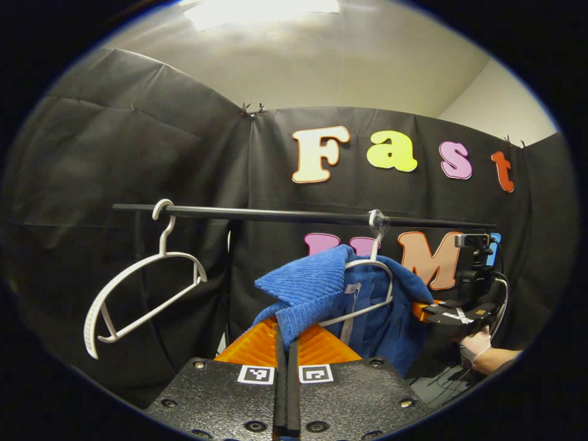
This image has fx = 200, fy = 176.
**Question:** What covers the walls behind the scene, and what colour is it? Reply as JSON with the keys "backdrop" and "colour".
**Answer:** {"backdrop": "fabric-like sheets", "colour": "black"}

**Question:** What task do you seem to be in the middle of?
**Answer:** Handling a blue garment on a hanger

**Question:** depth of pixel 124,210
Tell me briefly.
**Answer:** Approximately 22.6 cm.

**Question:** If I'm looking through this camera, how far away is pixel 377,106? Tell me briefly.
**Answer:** Close to 93.5 cm.

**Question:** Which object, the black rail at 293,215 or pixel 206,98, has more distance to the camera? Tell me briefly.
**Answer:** Probably pixel 206,98.

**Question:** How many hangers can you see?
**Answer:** Two hangers

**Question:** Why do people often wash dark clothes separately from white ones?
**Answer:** Dye from dark clothes can run in the wash and stain the white ones.

